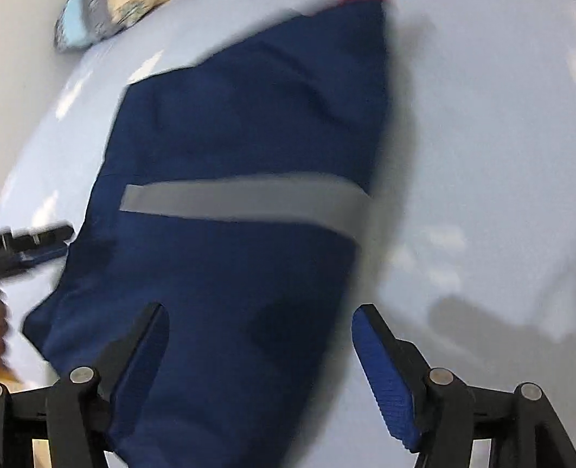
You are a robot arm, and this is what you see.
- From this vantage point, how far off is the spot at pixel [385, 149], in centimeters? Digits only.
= 19.9
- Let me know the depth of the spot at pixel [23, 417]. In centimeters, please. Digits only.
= 5.3
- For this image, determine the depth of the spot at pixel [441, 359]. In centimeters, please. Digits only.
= 14.0
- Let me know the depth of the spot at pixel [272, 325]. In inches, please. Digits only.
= 6.1
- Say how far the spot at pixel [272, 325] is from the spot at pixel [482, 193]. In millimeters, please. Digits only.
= 131
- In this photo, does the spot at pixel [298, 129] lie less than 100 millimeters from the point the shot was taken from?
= no
